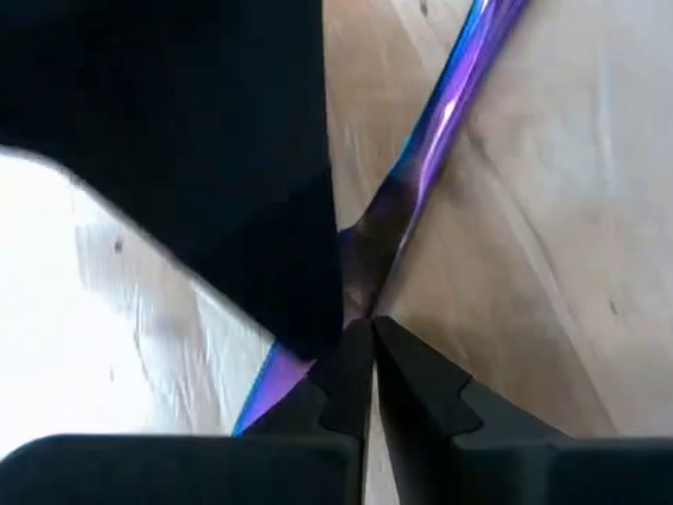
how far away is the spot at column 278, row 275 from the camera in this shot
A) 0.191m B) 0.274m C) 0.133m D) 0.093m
D)
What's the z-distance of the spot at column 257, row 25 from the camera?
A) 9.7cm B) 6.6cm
B)
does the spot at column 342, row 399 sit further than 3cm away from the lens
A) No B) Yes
B)
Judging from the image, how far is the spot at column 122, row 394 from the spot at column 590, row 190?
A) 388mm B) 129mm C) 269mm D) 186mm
B)
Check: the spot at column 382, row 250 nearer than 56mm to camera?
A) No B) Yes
A)
